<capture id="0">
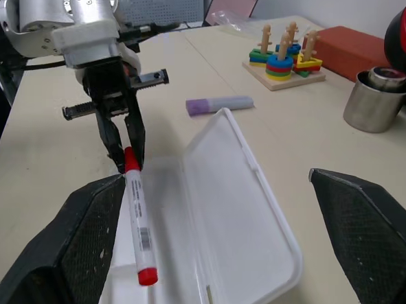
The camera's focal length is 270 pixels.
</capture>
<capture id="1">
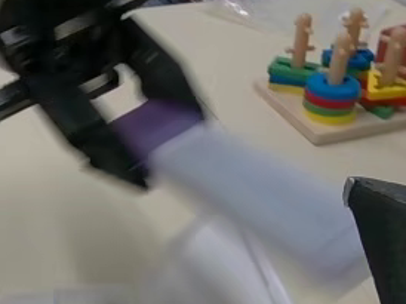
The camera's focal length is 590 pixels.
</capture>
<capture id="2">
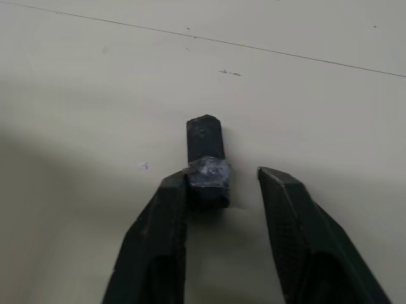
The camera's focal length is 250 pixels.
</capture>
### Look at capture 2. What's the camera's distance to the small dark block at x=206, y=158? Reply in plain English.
The small dark block at x=206, y=158 appears at a camera distance of 0.096 m.

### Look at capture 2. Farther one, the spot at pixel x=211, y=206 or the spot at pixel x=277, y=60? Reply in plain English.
Given the spot at pixel x=211, y=206 and the spot at pixel x=277, y=60, the farther one from the lens is the spot at pixel x=277, y=60.

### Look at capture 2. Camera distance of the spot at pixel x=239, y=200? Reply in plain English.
The spot at pixel x=239, y=200 has a depth from the camera of 0.104 m.

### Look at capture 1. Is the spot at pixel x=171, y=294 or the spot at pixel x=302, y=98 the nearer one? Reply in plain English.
Of the spot at pixel x=171, y=294 and the spot at pixel x=302, y=98, the shallower in depth is the spot at pixel x=171, y=294.

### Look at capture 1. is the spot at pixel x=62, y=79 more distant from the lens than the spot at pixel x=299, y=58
no

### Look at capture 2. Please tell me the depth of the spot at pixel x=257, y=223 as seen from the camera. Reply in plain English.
The distance from the camera to the spot at pixel x=257, y=223 is 0.097 m.

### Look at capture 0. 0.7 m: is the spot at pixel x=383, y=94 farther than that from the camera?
no

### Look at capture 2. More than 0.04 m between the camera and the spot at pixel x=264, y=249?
yes

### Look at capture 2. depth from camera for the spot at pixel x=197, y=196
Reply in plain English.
The spot at pixel x=197, y=196 is at a depth of 0.089 m.

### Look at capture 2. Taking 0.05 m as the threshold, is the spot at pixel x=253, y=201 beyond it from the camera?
yes

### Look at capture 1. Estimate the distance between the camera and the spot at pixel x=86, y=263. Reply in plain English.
The camera is separated from the spot at pixel x=86, y=263 by 0.398 m.

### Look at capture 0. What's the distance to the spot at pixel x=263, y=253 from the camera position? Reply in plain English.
By my estimate, the spot at pixel x=263, y=253 is 0.197 m from the camera.

